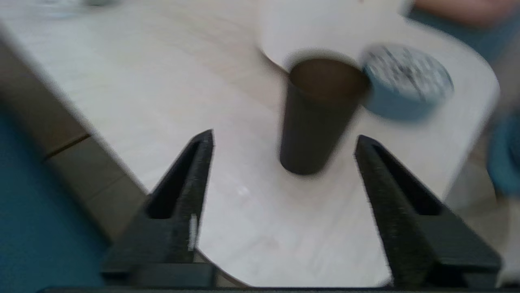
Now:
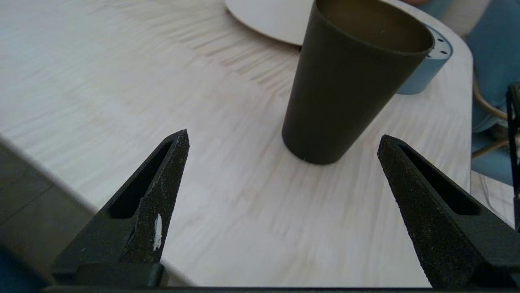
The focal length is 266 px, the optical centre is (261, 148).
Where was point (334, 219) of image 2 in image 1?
[303, 218]
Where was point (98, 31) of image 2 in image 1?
[165, 63]
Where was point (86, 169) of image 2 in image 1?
[142, 161]
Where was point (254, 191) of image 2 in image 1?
[249, 189]
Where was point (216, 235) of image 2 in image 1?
[215, 214]
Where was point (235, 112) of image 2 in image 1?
[249, 130]
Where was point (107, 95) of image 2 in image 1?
[162, 112]
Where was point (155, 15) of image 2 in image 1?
[206, 50]
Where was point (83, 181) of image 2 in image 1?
[140, 169]
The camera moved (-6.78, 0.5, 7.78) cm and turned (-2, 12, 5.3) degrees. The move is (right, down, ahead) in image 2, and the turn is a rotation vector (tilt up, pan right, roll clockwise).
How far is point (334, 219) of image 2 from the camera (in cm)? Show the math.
Same point in image 1: (303, 218)
Lens distortion: small
Corrected for the turn = (303, 218) rotated by (2, -12, -5.3) degrees = (253, 206)
Shift in x = 253 - 334 = -81 px
Pixels from centre = 253 - 261 = -8 px
Depth = (focal length * move right - pixels from centre * move ahead) / shift = (266 * (-6.78) - (-8) * 7.78) / (-81) = (-1803.48 - (-62.24)) / (-81) = -1741.24 / (-81) = 21.5 cm
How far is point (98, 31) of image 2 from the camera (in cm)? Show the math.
Same point in image 1: (165, 63)
Lens distortion: small
Corrected for the turn = (165, 63) rotated by (2, -12, -5.3) degrees = (85, 56)
Shift in y = 56 - 31 = 25 px
Pixels from centre = 56 - 148 = -92 px
Depth = (focal length * move down - pixels from centre * move ahead) / shift = (266 * 0.5 - (-92) * 7.78) / 25 = (133 - (-715.76)) / 25 = 848.76 / 25 = 34.0 cm
